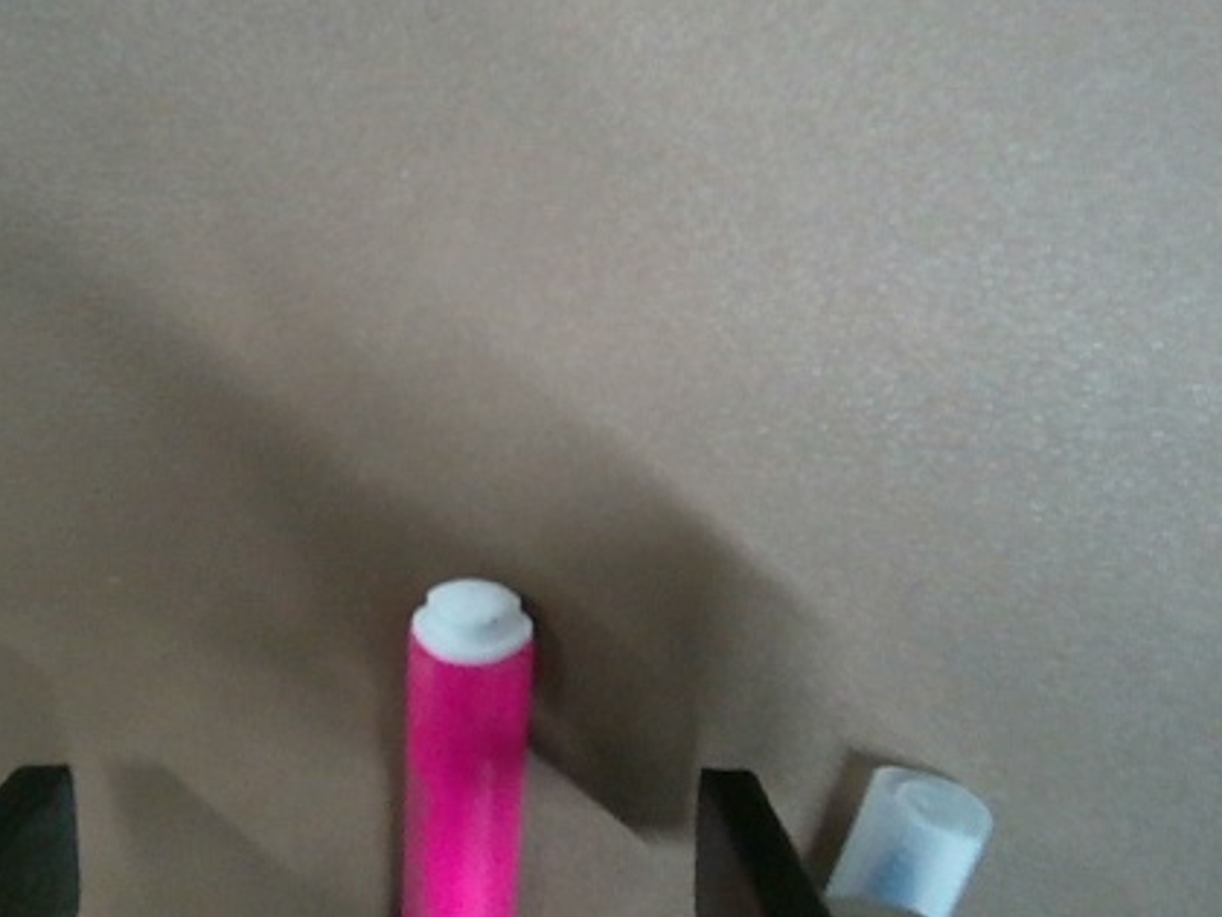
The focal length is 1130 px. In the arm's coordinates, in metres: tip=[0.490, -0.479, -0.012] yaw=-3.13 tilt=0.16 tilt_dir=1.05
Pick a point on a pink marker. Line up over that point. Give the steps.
Pink marker: pixel (466, 877)
Where the gripper would land: (387, 846)
Error right in the picture ≈ 0.012 m
Error up in the picture ≈ 0.006 m (measured in the arm's xy plane; from this camera angle, the point appears below the landing spot)
Picture right, in the arm's axes = (cos(yaw), sin(yaw)) = (cos(-3.13), sin(-3.13)) = (-1.000, -0.012)
Picture up, in the arm's axes = (-sin(yaw), cos(yaw)) = (0.012, -1.000)
Move = error right * picture right + error up * picture up = 0.012 * (-1.000, -0.012) + 0.006 * (0.012, -1.000) = (-0.012, -0.006) m
Goal = tip + move = (0.490, -0.479) + (-0.012, -0.006) = (0.478, -0.485) m
Length of the move = sqrt((-0.012)^2 + (-0.006)^2) = 0.013 m
Already lined up (within 0.02 m)? 0.013 < 0.02, so yes
